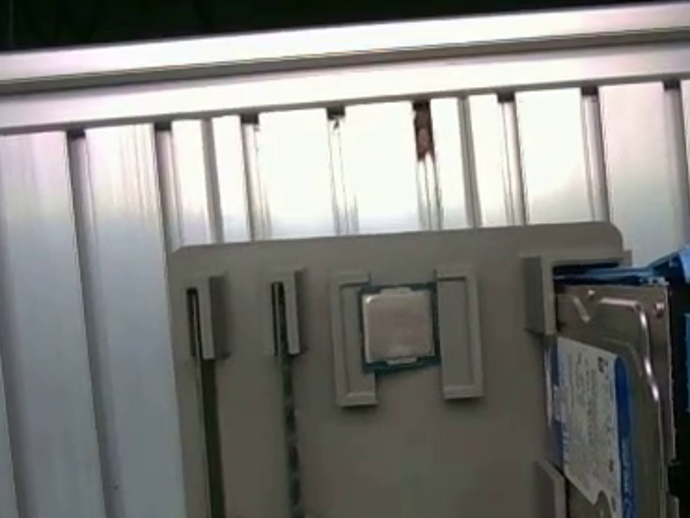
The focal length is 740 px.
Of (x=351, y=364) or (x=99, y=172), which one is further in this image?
(x=99, y=172)

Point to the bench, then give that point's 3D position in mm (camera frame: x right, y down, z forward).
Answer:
(19,431), at (-149, 80, 355)

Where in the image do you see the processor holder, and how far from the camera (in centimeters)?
(403, 338), 32.6 centimeters

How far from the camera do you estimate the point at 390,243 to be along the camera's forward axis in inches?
13.24

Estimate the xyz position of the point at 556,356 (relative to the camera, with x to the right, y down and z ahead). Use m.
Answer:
(0.089, 0.041, 0.302)

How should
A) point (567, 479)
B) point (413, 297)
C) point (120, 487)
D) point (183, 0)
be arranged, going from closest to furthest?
point (567, 479) → point (413, 297) → point (120, 487) → point (183, 0)

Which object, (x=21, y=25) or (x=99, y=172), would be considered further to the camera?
(x=21, y=25)

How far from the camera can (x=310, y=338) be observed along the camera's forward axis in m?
0.335

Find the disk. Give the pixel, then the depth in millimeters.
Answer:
(614, 431), 228 millimeters

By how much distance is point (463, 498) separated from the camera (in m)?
0.330

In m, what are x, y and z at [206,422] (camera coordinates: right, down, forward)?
(-0.060, 0.072, 0.329)

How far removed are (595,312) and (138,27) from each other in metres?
1.041

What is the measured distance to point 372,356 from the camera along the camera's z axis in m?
0.325

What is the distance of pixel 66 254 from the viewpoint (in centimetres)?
35.5

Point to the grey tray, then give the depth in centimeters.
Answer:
(396, 489), 33.2 centimeters

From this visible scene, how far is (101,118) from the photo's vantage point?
35.5 cm

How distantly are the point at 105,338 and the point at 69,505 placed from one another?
0.080 metres

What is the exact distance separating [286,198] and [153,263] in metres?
0.068

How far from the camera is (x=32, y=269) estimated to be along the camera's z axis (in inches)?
14.00

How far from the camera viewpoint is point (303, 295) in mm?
335

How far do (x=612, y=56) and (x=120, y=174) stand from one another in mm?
236
